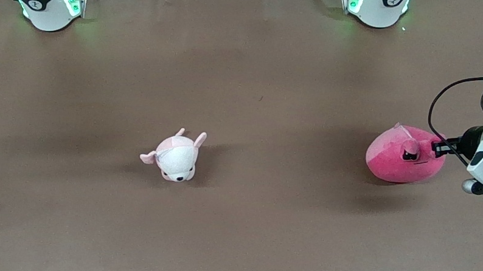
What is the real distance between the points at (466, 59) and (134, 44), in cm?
103.3
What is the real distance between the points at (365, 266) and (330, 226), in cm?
12.9
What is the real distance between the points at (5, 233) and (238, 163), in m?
0.654
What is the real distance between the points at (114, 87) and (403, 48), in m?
0.903
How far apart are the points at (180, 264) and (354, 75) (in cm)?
75.5
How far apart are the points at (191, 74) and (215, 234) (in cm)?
49.3
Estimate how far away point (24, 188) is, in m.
1.113
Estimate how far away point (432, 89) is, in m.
1.200
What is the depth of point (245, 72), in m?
1.229
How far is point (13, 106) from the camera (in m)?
1.198
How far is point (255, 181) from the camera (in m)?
1.105
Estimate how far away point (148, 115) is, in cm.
118.4
